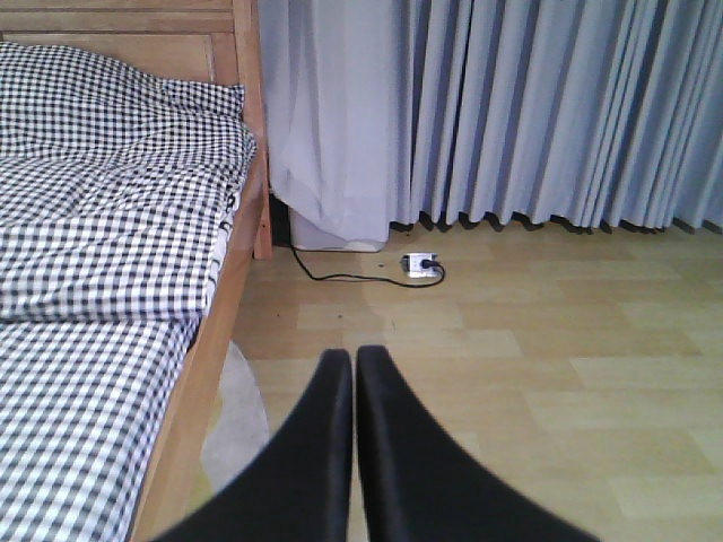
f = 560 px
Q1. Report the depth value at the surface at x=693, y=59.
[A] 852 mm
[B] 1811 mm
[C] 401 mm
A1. B

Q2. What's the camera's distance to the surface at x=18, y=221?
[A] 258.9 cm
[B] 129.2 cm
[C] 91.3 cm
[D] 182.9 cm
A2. C

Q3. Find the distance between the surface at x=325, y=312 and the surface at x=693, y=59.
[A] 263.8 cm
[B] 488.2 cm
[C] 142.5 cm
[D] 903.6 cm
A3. C

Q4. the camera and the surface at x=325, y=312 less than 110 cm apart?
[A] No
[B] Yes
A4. A

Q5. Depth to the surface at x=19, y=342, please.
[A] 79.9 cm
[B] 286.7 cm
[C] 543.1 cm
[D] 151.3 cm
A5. A

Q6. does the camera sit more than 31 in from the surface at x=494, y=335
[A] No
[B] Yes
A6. B

